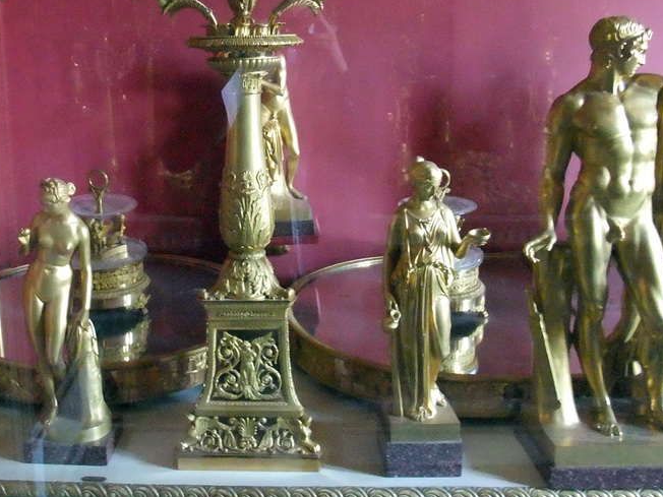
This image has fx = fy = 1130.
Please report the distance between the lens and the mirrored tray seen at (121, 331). ~156.3 centimetres.
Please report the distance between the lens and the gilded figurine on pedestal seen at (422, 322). ~131.2 centimetres.
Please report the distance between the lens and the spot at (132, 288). ~162.6 centimetres.
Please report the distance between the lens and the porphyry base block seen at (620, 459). ~130.8 centimetres.
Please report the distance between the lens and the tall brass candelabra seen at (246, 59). ~132.4 centimetres.
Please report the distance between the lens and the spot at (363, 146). ~173.7 centimetres.
